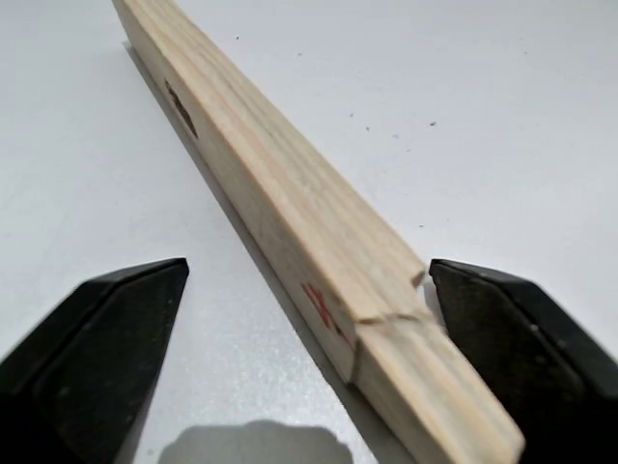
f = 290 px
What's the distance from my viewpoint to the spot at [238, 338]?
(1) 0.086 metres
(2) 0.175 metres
(1)
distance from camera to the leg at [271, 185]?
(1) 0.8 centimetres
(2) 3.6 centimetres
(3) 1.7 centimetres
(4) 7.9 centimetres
(4)
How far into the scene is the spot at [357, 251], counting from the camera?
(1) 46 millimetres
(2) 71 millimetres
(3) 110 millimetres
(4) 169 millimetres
(2)
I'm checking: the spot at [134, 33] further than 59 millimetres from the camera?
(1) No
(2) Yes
(2)
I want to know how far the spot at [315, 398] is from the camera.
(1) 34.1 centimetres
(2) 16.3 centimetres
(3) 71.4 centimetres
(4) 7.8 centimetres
(4)
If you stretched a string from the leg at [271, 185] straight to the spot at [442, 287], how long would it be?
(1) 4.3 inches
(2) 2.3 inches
(2)
